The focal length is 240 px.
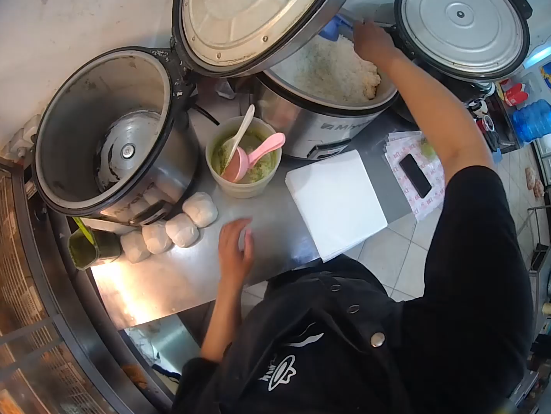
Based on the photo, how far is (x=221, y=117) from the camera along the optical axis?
2.354ft

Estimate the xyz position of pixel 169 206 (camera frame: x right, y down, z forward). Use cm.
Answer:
(-27.1, -0.2, 56.9)

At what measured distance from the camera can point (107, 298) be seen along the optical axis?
22.73 inches

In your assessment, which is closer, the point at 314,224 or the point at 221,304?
the point at 221,304

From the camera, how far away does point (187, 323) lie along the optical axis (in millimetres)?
1220

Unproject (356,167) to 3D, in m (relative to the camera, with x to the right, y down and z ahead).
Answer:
(0.264, -0.132, 0.743)

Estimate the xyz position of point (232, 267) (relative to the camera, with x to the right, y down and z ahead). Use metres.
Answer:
(-0.087, 0.122, 0.469)

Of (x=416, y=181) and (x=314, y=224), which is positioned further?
(x=416, y=181)

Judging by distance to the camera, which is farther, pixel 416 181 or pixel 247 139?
pixel 416 181

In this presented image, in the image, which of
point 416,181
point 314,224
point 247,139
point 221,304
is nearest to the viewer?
point 221,304

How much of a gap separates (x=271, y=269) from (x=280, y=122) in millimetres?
395

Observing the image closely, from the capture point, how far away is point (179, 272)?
63.2 cm

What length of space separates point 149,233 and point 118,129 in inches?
12.24

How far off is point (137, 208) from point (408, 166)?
907 millimetres

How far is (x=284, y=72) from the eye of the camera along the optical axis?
1.473 feet

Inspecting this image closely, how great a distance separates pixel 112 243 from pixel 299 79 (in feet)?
2.20

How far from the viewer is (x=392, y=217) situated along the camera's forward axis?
733 mm

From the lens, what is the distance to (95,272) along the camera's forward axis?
1.904 ft

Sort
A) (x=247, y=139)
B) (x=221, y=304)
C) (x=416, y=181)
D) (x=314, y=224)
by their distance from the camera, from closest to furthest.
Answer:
(x=221, y=304) → (x=247, y=139) → (x=314, y=224) → (x=416, y=181)

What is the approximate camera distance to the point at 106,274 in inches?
23.19

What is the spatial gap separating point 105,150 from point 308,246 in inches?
25.91

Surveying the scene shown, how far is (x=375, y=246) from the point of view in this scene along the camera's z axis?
1.55m

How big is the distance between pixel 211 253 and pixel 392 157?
68.8cm
